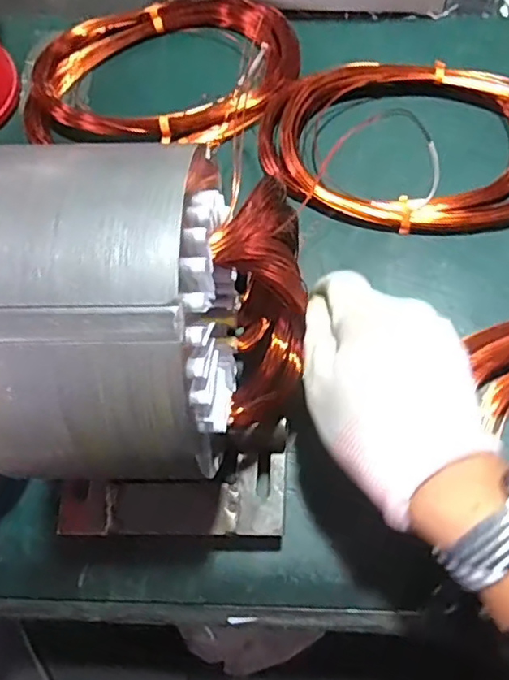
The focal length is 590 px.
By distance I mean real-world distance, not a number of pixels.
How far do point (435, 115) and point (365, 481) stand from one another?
323 mm

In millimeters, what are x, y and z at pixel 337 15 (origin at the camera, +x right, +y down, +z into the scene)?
(73, -280, 517)

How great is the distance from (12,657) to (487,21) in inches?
26.63

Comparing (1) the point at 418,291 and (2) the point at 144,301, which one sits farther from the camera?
(1) the point at 418,291

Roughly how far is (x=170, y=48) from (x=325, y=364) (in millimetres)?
365

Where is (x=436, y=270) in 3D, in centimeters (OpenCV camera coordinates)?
(13.3, -5.0, 42.3)

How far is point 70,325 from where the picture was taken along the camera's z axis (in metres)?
0.217

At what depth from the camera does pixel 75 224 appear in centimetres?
22.3

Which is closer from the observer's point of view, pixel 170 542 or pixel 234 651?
pixel 170 542

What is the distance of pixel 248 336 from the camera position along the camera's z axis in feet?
1.109

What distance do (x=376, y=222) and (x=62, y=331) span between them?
0.279 meters

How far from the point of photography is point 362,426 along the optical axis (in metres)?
0.266

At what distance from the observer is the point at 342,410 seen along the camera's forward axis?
27.3 cm

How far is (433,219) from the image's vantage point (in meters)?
0.429

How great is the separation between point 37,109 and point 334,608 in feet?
1.450

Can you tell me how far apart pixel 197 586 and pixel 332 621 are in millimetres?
85

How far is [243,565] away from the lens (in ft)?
1.187

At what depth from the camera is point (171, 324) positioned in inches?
8.38

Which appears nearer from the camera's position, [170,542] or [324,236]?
[170,542]

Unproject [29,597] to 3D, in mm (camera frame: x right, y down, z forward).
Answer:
(-137, 159, 369)

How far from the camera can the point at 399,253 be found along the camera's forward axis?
1.405ft

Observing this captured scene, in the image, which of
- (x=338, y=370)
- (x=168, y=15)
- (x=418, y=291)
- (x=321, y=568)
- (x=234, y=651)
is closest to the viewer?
(x=338, y=370)

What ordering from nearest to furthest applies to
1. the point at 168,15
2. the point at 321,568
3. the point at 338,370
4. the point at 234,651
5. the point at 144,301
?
the point at 144,301 → the point at 338,370 → the point at 321,568 → the point at 168,15 → the point at 234,651
